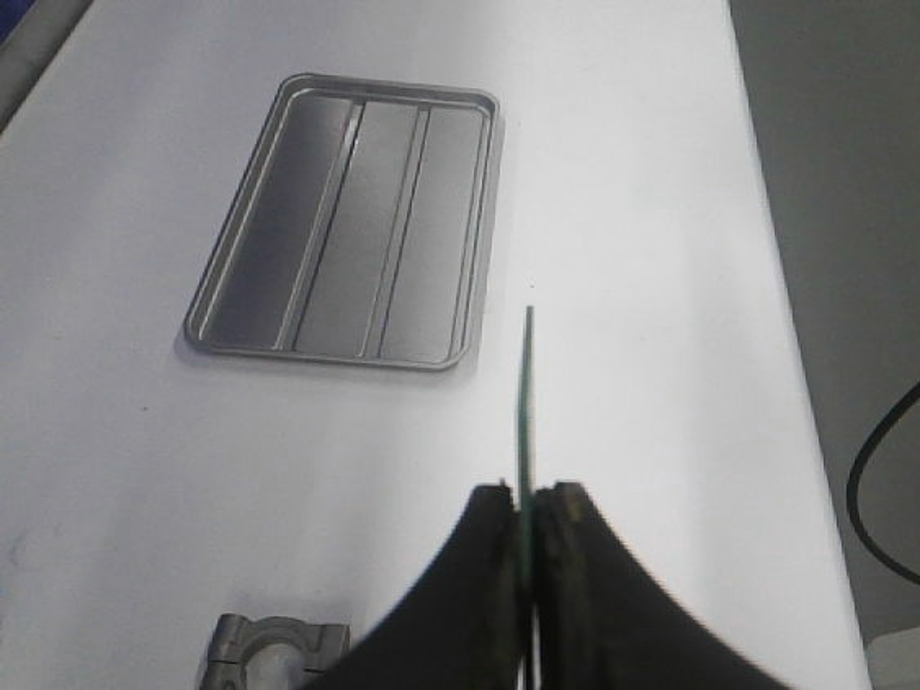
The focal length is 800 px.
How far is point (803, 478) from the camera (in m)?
0.389
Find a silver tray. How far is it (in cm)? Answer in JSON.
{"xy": [350, 254], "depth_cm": 45.7}
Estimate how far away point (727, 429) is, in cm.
40.4
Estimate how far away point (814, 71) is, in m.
1.704
